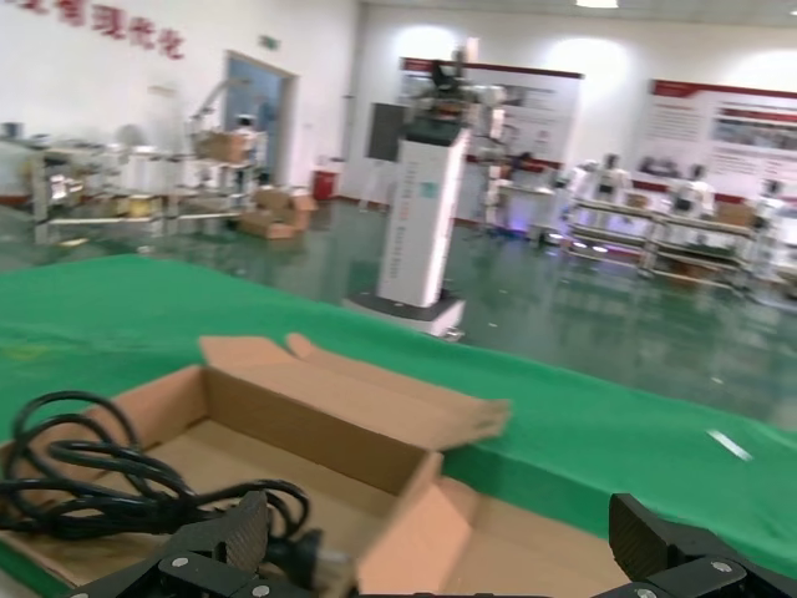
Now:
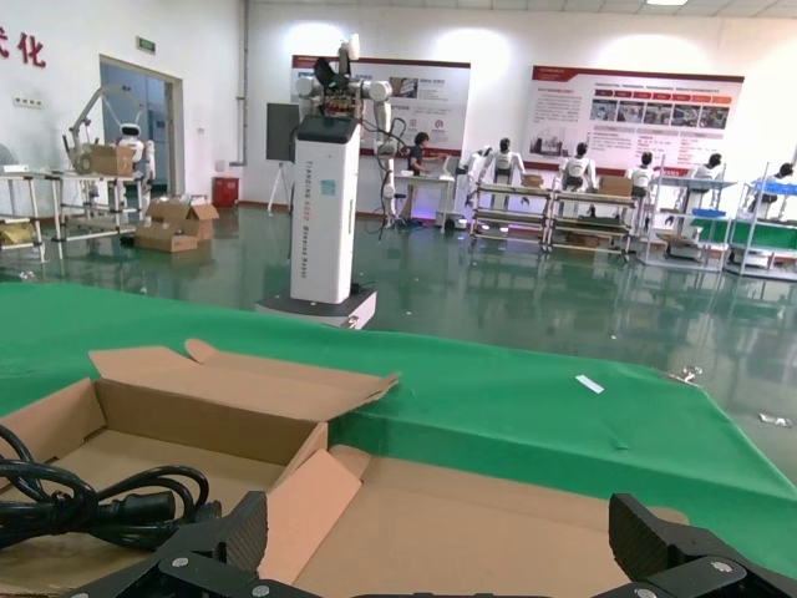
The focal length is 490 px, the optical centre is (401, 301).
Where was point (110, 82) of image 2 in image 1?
[234, 76]
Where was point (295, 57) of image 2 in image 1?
[405, 60]
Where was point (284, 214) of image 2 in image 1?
[376, 212]
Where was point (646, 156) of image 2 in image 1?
[774, 184]
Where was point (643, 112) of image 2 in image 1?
[773, 136]
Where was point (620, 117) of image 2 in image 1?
[747, 140]
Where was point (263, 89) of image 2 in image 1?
[370, 89]
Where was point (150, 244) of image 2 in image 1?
[250, 229]
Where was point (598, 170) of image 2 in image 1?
[715, 195]
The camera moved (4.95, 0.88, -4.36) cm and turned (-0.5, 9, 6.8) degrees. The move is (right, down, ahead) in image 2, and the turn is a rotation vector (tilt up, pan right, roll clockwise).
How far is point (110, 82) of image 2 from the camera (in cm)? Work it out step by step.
Match in image 1: (234, 76)
Lens distortion: small
Corrected for the turn = (234, 76) rotated by (0.5, -9, -6.8) degrees = (113, 82)
Parallax in x = 113 - 110 = 3 px, too small to triangulate
Depth ~ 546.9 cm
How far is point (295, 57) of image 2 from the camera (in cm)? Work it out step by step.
Match in image 1: (405, 60)
Lens distortion: small
Corrected for the turn = (405, 60) rotated by (0.5, -9, -6.8) degrees = (298, 57)
Parallax in x = 298 - 295 = 3 px, too small to triangulate
Depth ~ 657.0 cm
